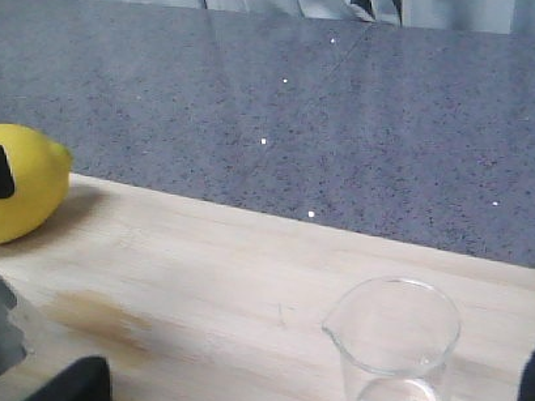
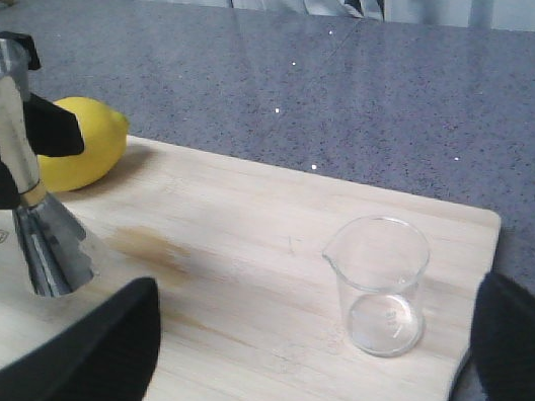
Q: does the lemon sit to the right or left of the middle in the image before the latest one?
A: left
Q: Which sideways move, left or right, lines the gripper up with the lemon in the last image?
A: left
